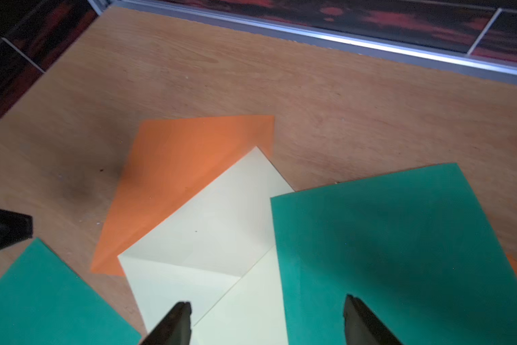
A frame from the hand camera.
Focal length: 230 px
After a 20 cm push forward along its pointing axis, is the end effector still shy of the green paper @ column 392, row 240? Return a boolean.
false
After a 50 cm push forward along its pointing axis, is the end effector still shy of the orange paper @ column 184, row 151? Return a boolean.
false
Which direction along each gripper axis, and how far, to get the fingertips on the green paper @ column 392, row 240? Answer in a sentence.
Move 11.8 cm to the right, 4.9 cm down and 10.3 cm forward.
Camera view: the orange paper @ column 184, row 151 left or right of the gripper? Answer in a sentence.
To center on the orange paper @ column 184, row 151, the arm must translate left.
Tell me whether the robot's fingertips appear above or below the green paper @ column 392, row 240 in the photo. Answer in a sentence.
The robot's fingertips appear below the green paper @ column 392, row 240 in the photo.
